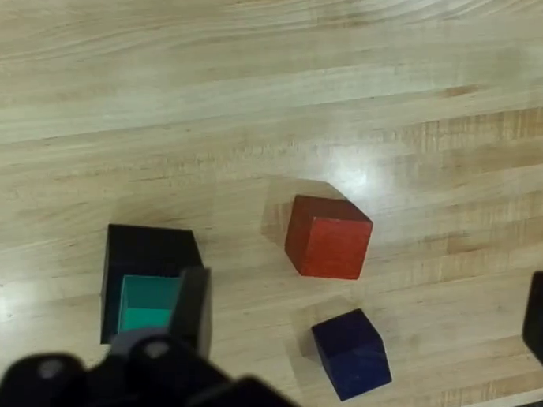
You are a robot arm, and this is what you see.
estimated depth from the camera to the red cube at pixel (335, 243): 440 millimeters
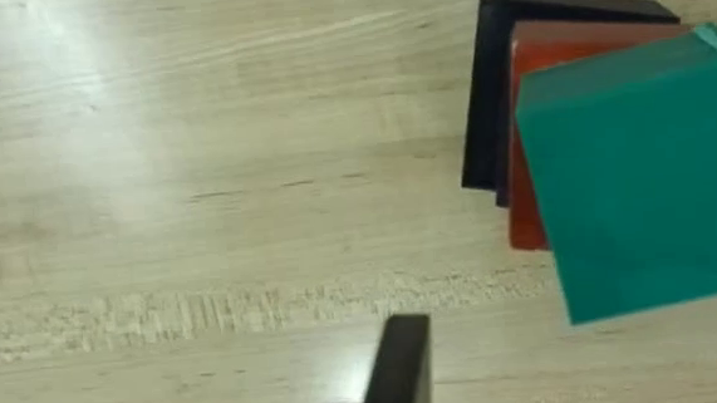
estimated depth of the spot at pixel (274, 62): 395 millimeters
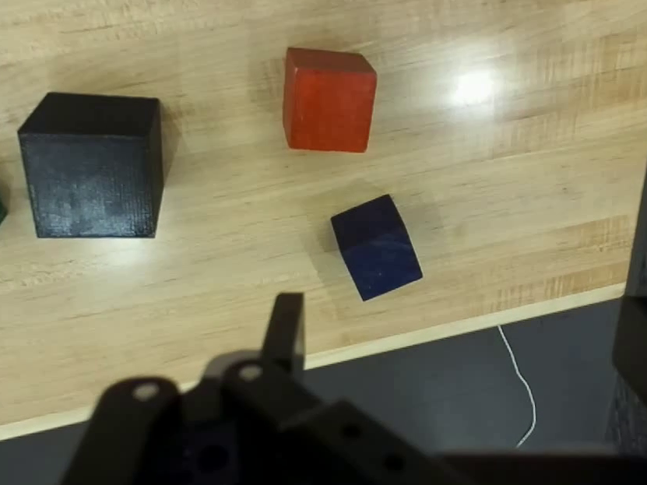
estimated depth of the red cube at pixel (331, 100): 340 millimeters
